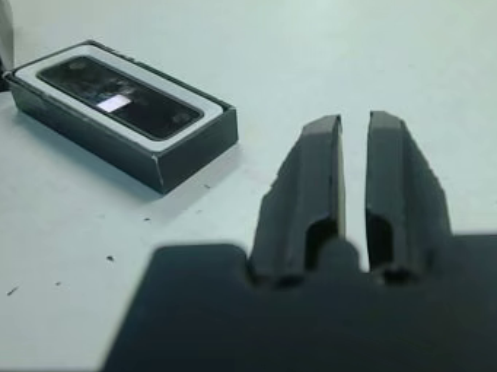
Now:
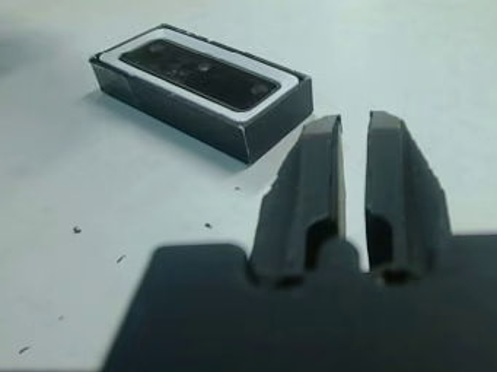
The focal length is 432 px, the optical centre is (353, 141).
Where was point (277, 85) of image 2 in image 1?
[200, 114]
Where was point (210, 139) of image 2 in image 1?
[125, 166]
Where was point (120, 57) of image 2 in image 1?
[37, 74]
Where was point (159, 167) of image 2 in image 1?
[67, 193]
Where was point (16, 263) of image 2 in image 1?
out of view
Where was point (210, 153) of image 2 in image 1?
[124, 181]
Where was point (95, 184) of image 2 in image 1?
out of view
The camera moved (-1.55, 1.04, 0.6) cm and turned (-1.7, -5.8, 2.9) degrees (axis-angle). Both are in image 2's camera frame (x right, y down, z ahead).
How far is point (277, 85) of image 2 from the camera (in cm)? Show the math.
Match in image 1: (200, 114)
Lens distortion: small
Without the rotation = (200, 114) rotated by (1.7, 5.8, -2.9) degrees = (246, 109)
Disparity in x = 246 - 277 = -31 px
Pixels from centre = 246 - 353 = -107 px
Depth = (focal length * move right - pixels from centre * move ahead) / disparity = (432 * (-1.55) - (-107) * 0.6) / (-31) = (-669.6 - (-64.2)) / (-31) = -605.4 / (-31) = 19.5 cm
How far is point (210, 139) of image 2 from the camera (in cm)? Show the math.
Match in image 1: (125, 166)
Lens distortion: small
Without the rotation = (125, 166) rotated by (1.7, 5.8, -2.9) degrees = (180, 162)
Disparity in x = 180 - 210 = -30 px
Pixels from centre = 180 - 353 = -173 px
Depth = (focal length * move right - pixels from centre * move ahead) / disparity = (432 * (-1.55) - (-173) * 0.6) / (-30) = (-669.6 - (-103.8)) / (-30) = -565.8 / (-30) = 18.9 cm
